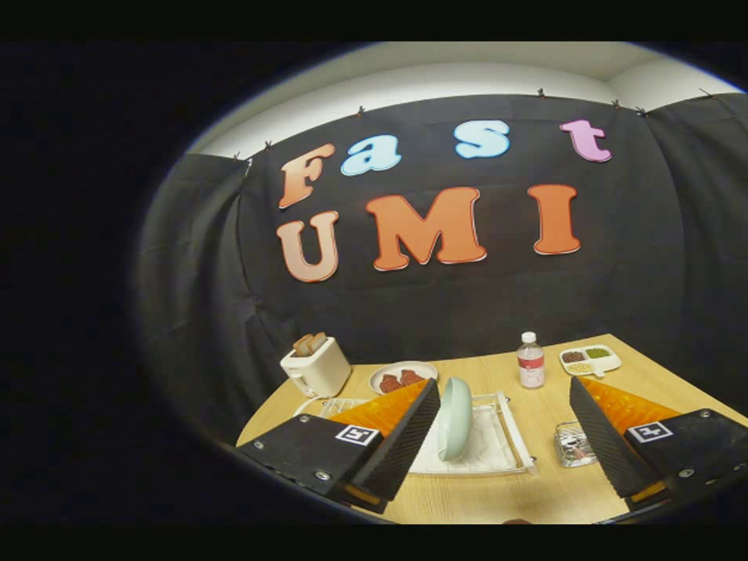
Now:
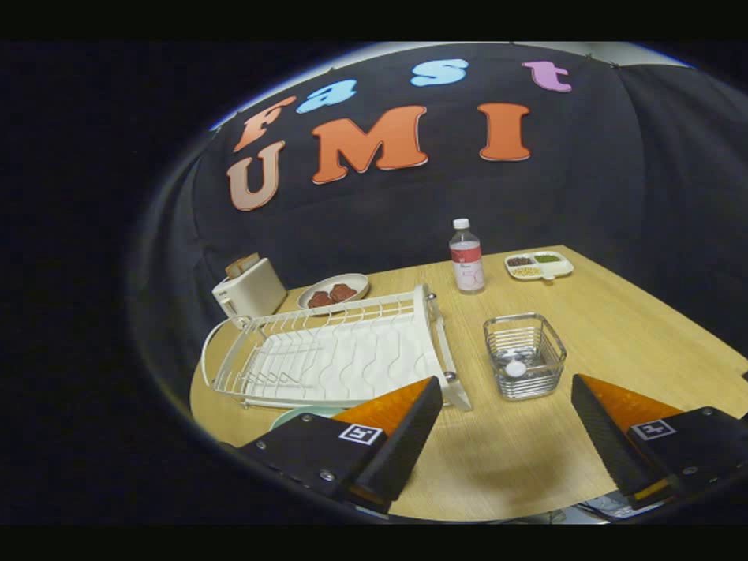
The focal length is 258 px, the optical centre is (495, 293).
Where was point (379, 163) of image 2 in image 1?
[440, 256]
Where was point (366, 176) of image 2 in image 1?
[428, 268]
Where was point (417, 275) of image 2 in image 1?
[480, 366]
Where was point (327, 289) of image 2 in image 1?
[396, 374]
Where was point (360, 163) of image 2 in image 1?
[421, 254]
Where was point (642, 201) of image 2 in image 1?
[681, 279]
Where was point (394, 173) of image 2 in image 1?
[454, 267]
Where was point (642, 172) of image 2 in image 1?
[681, 250]
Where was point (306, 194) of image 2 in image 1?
[367, 277]
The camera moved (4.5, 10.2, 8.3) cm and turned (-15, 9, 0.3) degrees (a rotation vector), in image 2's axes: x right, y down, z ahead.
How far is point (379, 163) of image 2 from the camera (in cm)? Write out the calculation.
In image 1: (440, 256)
Lens distortion: too large to triangulate
Depth by eye ~ 57.4 cm
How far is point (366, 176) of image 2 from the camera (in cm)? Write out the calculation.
In image 1: (428, 268)
Lens distortion: too large to triangulate
Depth by eye ~ 58.4 cm
